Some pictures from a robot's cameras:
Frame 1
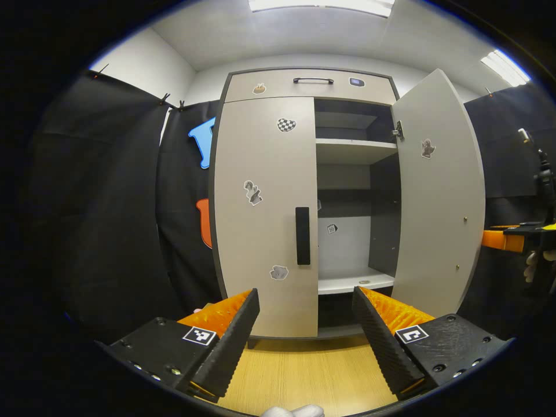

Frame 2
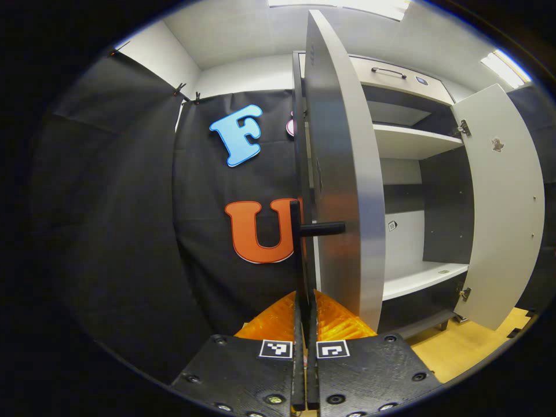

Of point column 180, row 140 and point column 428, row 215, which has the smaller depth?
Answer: Point column 428, row 215.
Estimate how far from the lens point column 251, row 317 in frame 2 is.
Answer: About 0.738 metres.
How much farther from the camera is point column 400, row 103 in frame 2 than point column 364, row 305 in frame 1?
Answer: 0.261 metres.
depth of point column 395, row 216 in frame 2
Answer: About 0.554 metres.
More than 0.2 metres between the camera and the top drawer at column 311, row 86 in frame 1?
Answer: Yes.
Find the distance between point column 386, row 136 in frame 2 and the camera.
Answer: About 0.346 metres.
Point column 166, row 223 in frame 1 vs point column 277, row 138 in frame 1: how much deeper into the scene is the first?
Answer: About 0.488 metres.
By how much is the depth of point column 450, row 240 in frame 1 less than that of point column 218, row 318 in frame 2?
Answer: 0.514 metres.
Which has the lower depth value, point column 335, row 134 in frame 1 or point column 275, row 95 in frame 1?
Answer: Point column 275, row 95 in frame 1.
